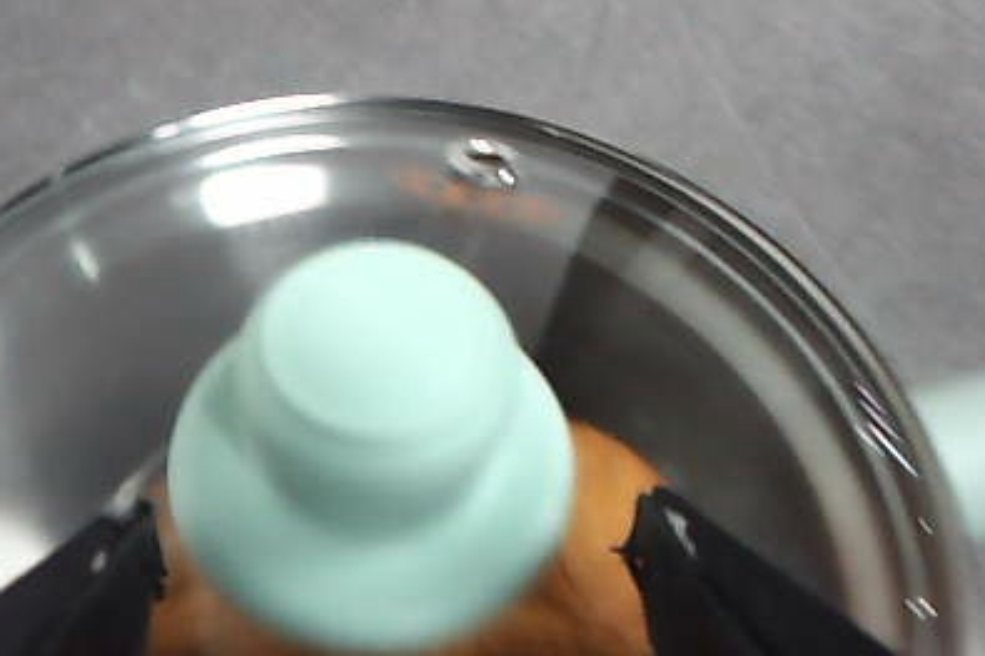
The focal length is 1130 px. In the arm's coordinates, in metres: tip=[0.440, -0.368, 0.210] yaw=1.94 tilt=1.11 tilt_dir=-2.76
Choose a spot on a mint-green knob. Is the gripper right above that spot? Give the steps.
Mint-green knob: at (370, 450)
Spot straight below the gripper: (406, 530)
Error right in the picture ≈ -0.003 m
Error up in the picture ≈ 0.003 m
Picture right, in the arm's axes = (cos(yaw), sin(yaw)) = (cos(1.94), sin(1.94)) = (-0.361, 0.933)
Picture up, in the arm's axes = (-sin(yaw), cos(yaw)) = (-0.933, -0.361)
Move = error right * picture right + error up * picture up = -0.003 * (-0.361, 0.933) + 0.003 * (-0.933, -0.361) = (-0.002, -0.004) m
Target = tip + move = (0.440, -0.368) + (-0.002, -0.004) = (0.438, -0.372) m
Length of the move = sqrt((-0.002)^2 + (-0.004)^2) = 0.004 m
Lined up (within 0.02 m)? 0.004 < 0.02, so yes
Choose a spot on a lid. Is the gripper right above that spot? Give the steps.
Lid: at (11, 387)
Spot straight below the gripper: (406, 530)
Error right in the picture ≈ -0.064 m
Error up in the picture ≈ 0.047 m
Picture right, in the arm's axes = (cos(yaw), sin(yaw)) = (cos(1.94), sin(1.94)) = (-0.361, 0.933)
Picture up, in the arm's axes = (-sin(yaw), cos(yaw)) = (-0.933, -0.361)
Move = error right * picture right + error up * picture up = -0.064 * (-0.361, 0.933) + 0.047 * (-0.933, -0.361) = (-0.021, -0.077) m
Target = tip + move = (0.440, -0.368) + (-0.021, -0.077) = (0.419, -0.445) m
Length of the move = sqrt((-0.021)^2 + (-0.077)^2) = 0.080 m
Lined up (within 0.02 m)? 0.080 >= 0.02, so no
